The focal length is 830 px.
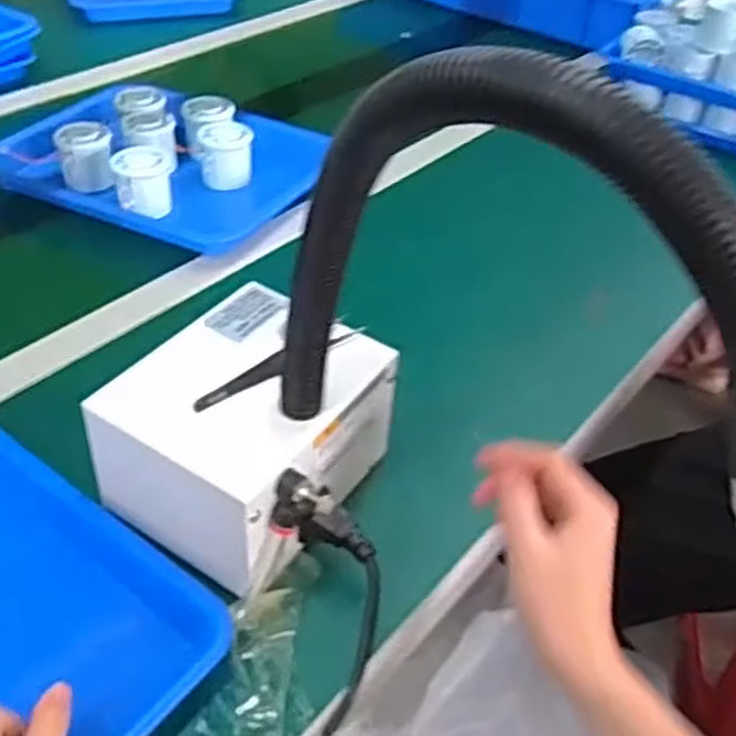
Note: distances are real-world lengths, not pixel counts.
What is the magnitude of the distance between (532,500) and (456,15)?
113.7cm

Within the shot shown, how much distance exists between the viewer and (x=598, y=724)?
16.53 inches

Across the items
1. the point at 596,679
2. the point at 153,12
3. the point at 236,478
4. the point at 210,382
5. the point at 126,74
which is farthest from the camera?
the point at 153,12

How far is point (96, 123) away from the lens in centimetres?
85.7

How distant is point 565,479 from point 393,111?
0.23 meters

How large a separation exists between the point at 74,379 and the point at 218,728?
34.4cm

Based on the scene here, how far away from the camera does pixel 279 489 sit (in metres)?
0.48

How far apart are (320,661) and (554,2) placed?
1.10 m

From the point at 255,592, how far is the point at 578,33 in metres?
1.06

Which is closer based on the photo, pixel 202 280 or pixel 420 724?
pixel 420 724

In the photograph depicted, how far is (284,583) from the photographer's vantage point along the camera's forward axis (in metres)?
0.51

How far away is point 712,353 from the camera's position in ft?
5.82

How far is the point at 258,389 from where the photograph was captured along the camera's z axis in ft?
1.67

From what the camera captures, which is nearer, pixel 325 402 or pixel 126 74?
pixel 325 402

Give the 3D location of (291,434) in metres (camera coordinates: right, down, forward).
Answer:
(-0.045, 0.039, 0.490)

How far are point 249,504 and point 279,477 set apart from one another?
25mm

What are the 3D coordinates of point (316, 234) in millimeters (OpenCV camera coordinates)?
(-26, -69, 422)

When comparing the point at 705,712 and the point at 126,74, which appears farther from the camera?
the point at 126,74

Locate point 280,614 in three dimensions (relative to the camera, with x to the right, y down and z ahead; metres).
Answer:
(-0.054, 0.151, 0.516)

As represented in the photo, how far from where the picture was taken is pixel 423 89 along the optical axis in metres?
0.33

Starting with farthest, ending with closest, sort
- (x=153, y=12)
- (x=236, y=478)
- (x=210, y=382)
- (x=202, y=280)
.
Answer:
(x=153, y=12) → (x=202, y=280) → (x=210, y=382) → (x=236, y=478)

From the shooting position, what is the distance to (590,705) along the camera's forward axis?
0.42 meters

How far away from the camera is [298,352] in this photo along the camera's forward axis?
18.77 inches
